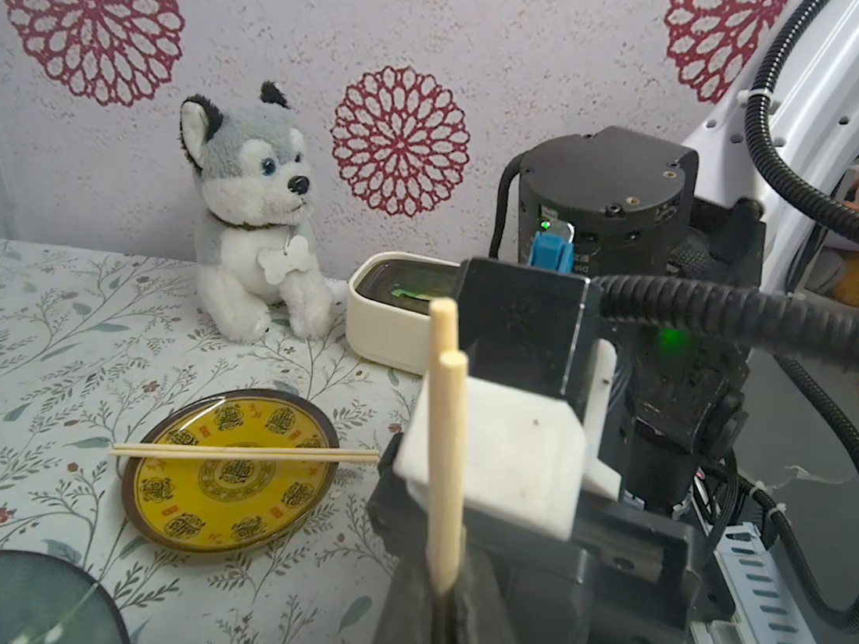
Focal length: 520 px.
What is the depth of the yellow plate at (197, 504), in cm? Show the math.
True span ≈ 15.0 cm
Opposite edges: (125, 470), (334, 470)
Span in the image = 334 - 125 = 209 px
Distance = focal length · true span / span in the image = 520 · 15.0 / 209 = 37.3 cm
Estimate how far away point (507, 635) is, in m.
0.068
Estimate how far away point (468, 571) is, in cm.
7.8
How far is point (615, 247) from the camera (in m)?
0.170
